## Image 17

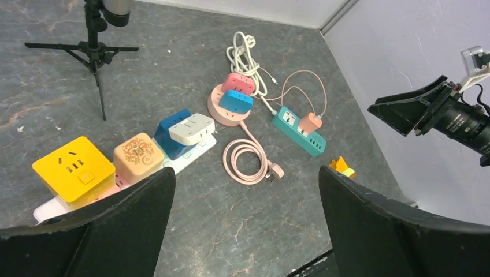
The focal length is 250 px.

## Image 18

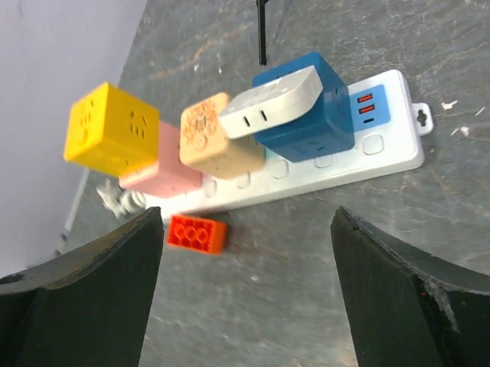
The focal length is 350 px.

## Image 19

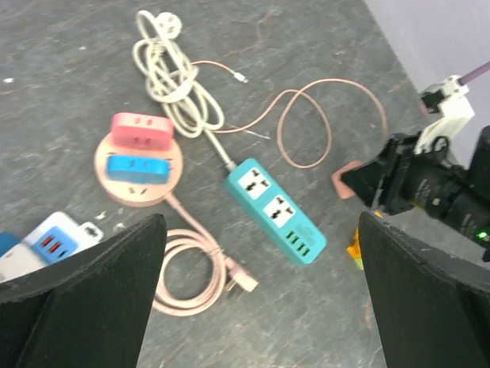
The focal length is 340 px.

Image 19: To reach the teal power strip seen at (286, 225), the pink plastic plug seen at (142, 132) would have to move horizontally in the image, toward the right.
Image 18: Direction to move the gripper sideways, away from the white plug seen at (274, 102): left.
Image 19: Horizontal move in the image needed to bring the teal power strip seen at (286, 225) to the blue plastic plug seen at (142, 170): left.
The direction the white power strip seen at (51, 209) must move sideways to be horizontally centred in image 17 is right.
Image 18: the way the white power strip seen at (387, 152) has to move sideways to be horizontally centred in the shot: left.
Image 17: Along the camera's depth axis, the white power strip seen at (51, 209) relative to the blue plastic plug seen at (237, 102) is closer.
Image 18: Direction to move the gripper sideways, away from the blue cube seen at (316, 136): left.
